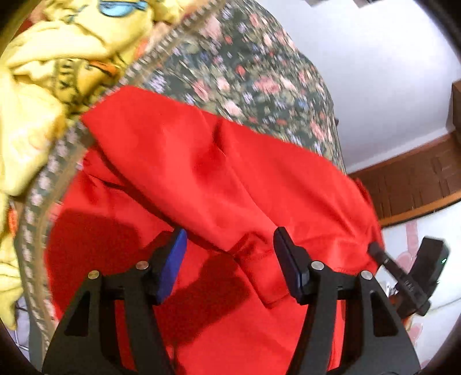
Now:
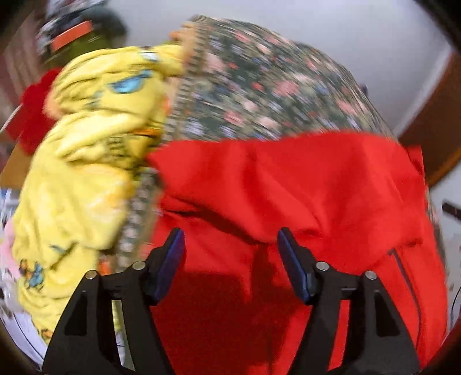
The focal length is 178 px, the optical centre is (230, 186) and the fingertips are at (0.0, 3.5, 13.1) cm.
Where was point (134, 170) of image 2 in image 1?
[71, 106]
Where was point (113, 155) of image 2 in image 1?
[57, 80]
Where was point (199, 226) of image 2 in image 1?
[119, 199]
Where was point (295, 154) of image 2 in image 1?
[256, 151]
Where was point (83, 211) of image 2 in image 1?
[3, 141]
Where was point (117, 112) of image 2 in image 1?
[88, 33]
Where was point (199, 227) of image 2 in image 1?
[119, 201]
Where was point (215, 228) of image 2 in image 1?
[140, 206]
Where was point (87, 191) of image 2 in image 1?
[15, 117]
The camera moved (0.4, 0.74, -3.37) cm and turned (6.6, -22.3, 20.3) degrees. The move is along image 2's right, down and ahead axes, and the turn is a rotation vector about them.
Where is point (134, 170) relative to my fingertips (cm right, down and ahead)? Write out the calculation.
Same point in image 1: (71, 106)
Lens distortion: too large to triangulate
Depth ≈ 20.5 cm
Right of the camera ≈ -12.4 cm
Down from the camera ≈ -2.0 cm
From the fingertips = (right, down, depth) − fingertips = (-12.4, -2.0, 20.5) − (0.0, 3.5, 13.1) = (-12.4, -5.5, 7.4) cm
Between the fingers? no
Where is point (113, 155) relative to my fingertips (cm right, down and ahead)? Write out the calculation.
Same point in image 1: (57, 80)
Lens distortion: too large to triangulate
Depth ≈ 17.8 cm
Right of the camera ≈ -14.3 cm
Down from the camera ≈ -3.7 cm
From the fingertips = (right, down, depth) − fingertips = (-14.3, -3.7, 17.8) − (0.0, 3.5, 13.1) = (-14.3, -7.2, 4.7) cm
Between the fingers? no
